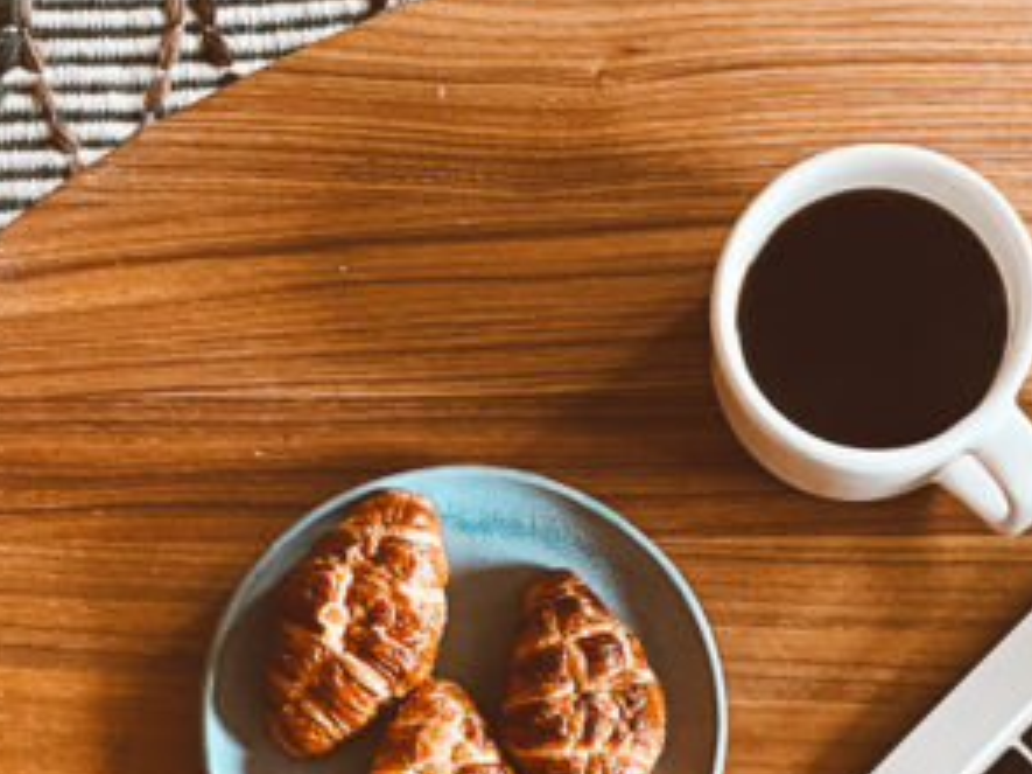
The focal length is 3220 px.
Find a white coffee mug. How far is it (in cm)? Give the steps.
Position in the image: (995, 415)
Edges: (809, 159), (991, 530)
Size in the image = √((991 − 809)² + (530 − 159)²) = 413 px
Real size ≈ 12.3 cm
Distance from the camera = focal length × real size / size in the image = 3220 × 12.3 / 413 = 95.9 cm
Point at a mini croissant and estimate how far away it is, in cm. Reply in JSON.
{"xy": [582, 712], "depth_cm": 96.5}
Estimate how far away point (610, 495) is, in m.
1.009
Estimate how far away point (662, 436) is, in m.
1.011
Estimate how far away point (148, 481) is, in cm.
100.6
